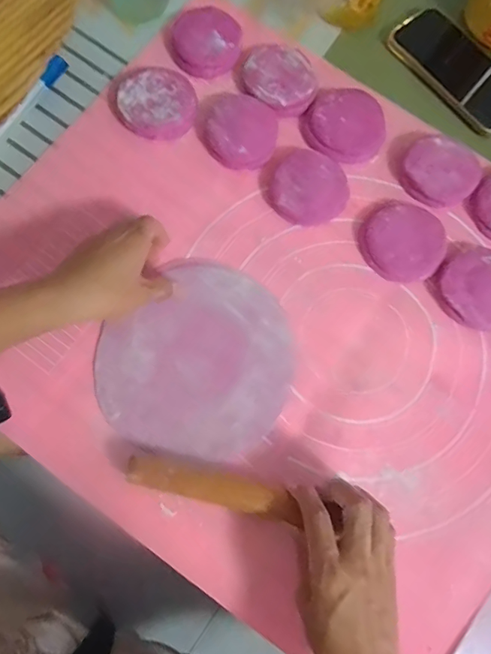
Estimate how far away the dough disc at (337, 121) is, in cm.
47.7
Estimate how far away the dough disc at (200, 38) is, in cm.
48.9
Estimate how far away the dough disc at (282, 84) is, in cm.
48.4
